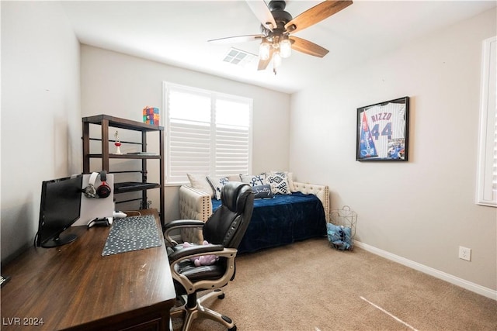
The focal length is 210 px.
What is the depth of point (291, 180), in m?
3.758
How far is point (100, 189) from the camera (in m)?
1.570
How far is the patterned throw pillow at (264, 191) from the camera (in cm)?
317.6
